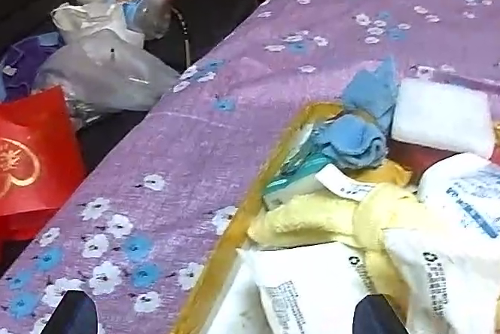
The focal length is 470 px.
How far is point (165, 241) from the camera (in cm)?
31.8
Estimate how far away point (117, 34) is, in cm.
110.1
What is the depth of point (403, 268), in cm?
16.9
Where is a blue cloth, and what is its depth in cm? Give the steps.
Pixel: (352, 140)
Opposite edges: (330, 122), (378, 164)
Apparent size = √((378 − 330)² + (164 − 122)²) = 64 px
True size ≈ 4.0 cm
Distance from the camera = focal length × true size ÷ apparent size = 470 × 4.0 ÷ 64 = 29.4 cm
